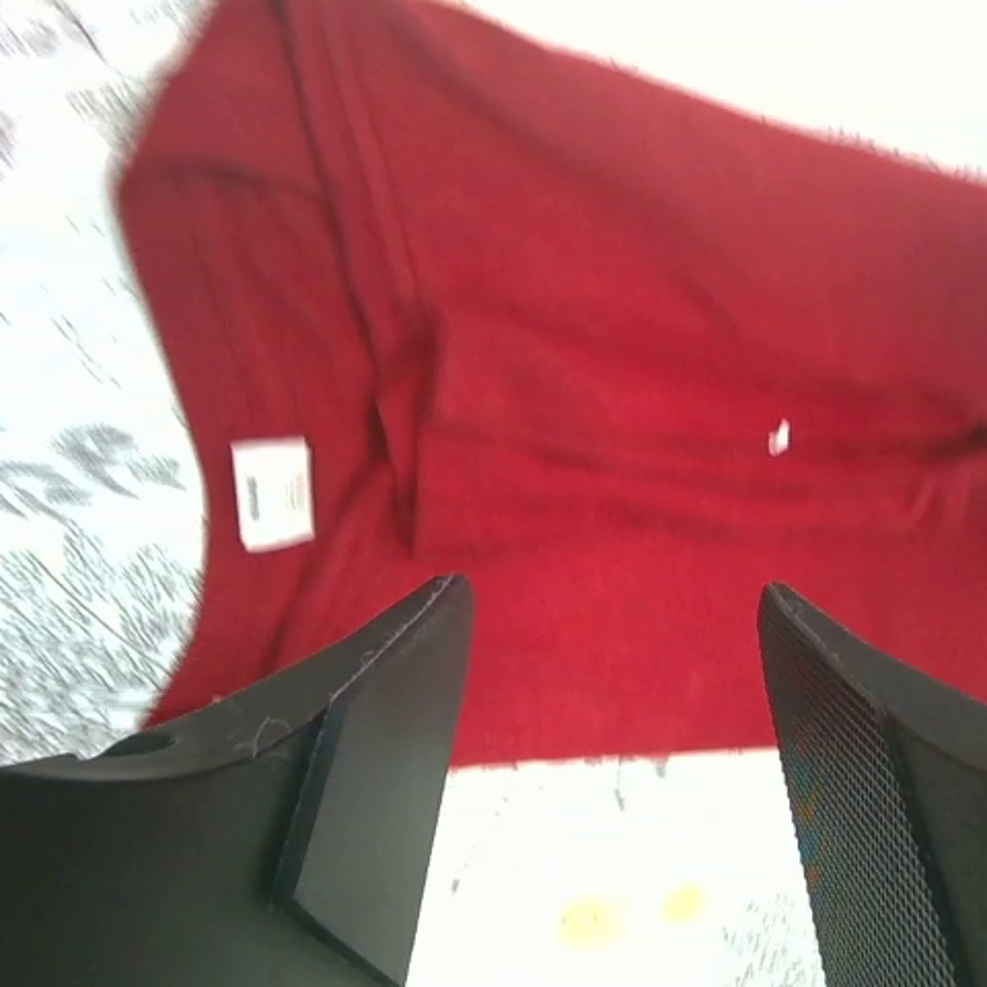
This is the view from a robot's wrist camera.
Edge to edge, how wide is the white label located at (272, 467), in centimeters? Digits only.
1.9

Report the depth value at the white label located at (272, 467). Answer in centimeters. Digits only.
21.1

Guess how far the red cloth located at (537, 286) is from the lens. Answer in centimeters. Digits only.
22.1

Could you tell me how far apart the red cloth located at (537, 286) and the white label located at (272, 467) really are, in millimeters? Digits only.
86

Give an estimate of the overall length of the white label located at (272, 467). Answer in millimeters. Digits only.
28

